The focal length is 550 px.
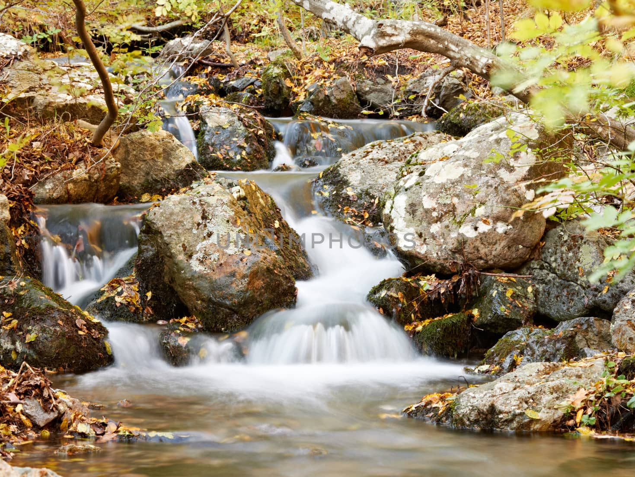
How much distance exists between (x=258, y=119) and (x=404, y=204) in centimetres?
482

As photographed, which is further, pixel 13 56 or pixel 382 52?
pixel 13 56

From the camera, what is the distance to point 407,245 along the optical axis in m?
6.65

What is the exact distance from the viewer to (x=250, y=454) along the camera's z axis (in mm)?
3242

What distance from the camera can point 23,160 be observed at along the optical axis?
7.49 m

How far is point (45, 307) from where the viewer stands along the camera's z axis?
5373 millimetres

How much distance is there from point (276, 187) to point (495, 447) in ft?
20.7

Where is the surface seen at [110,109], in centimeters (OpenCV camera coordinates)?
(-258, -161, 681)

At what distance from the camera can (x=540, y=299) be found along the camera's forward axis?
6240 millimetres

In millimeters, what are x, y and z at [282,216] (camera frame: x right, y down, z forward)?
(-519, -323, 8099)

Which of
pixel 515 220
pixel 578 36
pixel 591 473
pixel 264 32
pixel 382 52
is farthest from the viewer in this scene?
pixel 264 32

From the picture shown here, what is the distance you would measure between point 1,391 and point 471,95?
10410 mm

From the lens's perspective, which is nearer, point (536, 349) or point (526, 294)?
point (536, 349)

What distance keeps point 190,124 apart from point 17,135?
3.78 metres

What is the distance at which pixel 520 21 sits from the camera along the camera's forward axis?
150 cm

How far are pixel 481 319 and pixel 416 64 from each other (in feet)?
30.3

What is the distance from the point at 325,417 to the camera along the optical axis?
4203 millimetres

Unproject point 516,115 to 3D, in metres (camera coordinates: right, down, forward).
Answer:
(2.49, -1.53, 6.85)

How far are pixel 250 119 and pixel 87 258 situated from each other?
450cm

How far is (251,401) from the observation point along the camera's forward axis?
4.57 m

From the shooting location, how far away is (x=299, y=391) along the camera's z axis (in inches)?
194

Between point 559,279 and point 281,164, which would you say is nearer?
point 559,279

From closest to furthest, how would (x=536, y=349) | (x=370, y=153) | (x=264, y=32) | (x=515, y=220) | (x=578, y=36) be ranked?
(x=578, y=36) < (x=536, y=349) < (x=515, y=220) < (x=370, y=153) < (x=264, y=32)
